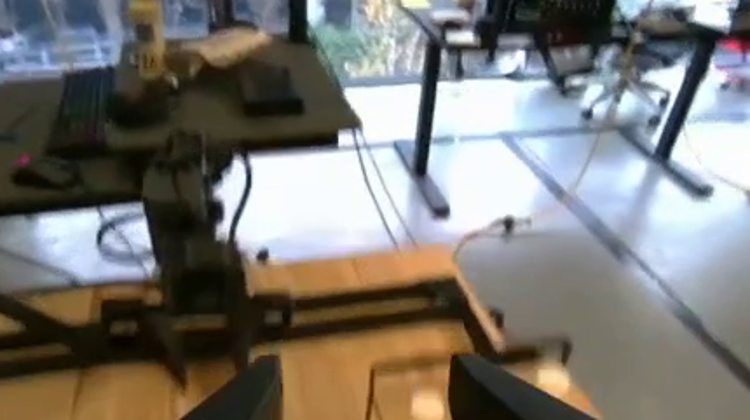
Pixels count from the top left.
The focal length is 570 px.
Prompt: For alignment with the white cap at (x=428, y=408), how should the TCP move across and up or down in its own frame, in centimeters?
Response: Go 7.3 cm right and 19.8 cm down.

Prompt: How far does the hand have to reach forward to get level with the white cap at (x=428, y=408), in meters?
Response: 0.289 m ahead.

